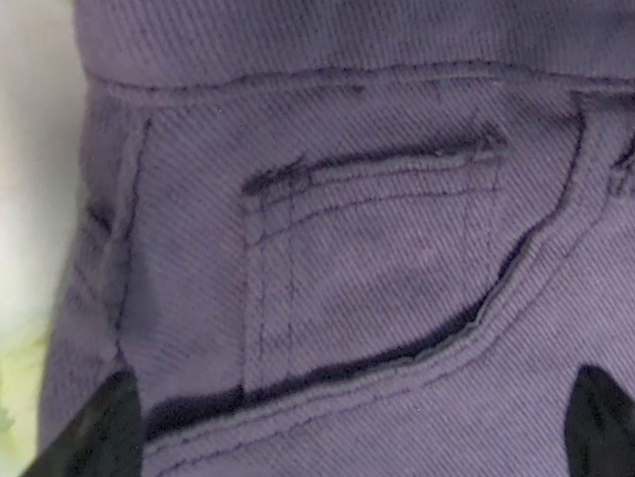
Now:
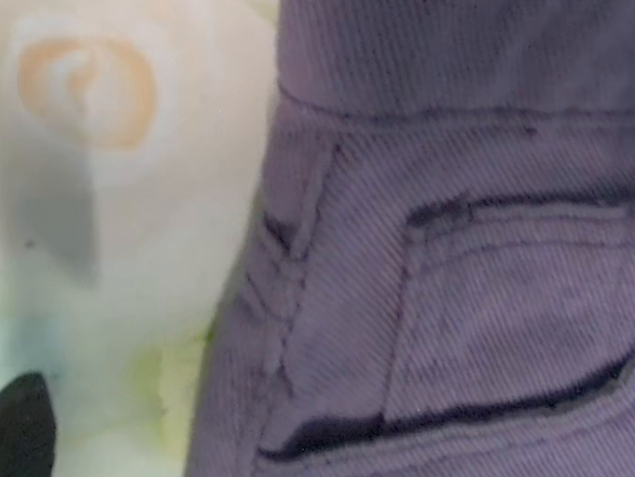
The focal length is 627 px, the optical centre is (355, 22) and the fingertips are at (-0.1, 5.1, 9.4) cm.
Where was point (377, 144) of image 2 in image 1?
[192, 115]
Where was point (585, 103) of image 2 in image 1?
[409, 57]
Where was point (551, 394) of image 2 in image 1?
[411, 344]
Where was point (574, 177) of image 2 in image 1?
[412, 131]
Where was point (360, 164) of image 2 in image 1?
[176, 138]
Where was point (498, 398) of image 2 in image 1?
[359, 354]
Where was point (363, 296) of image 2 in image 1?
[203, 271]
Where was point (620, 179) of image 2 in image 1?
[457, 129]
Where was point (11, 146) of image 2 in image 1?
out of view
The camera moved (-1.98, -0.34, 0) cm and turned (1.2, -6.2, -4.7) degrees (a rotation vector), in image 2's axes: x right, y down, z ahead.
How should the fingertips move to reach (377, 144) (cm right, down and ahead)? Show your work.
In image 1: (192, 115)
Lens distortion: small
Corrected for the turn = (192, 115) rotated by (-1.2, 6.2, 4.7) degrees = (255, 116)
Parallax in x = 255 - 377 = -122 px
Pixels from centre = 255 - 355 = -100 px
Depth = (focal length × move right - pixels from centre × move ahead) / parallax = (627 × (-1.98) - (-100) × 0) / (-122) = (-1241.46 - 0) / (-122) = -1241.46 / (-122) = 10.2 cm
Right of the camera ≈ 0.4 cm
Down from the camera ≈ 1.8 cm
From the fingertips = (right, down, depth) - fingertips = (0.4, 1.8, 10.2) - (-0.1, 5.1, 9.4) = (0.5, -3.3, 0.8) cm
Would closing now pinch that exact spot? no
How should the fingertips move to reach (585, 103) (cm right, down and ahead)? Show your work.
In image 1: (409, 57)
Lens distortion: small
Corrected for the turn = (409, 57) rotated by (-1.2, 6.2, 4.7) degrees = (475, 78)
Parallax in x = 475 - 585 = -110 px
Pixels from centre = 475 - 355 = 120 px
Depth = (focal length × move right - pixels from centre × move ahead) / parallax = (627 × (-1.98) - 120 × 0) / (-110) = (-1241.46 - 0) / (-110) = -1241.46 / (-110) = 11.3 cm
Right of the camera = (x - centre x) × depth / focal length = (585 - 355) × 11.3 / 627 = 4.1 cm
Down from the camera = (y - centre y) × depth / focal length = (103 - 22) × 11.3 / 627 = 1.5 cm
From the fingertips = (right, down, depth) - fingertips = (4.1, 1.5, 11.3) - (-0.1, 5.1, 9.4) = (4.2, -3.6, 1.9) cm
Would closing now pinch that exact spot? no
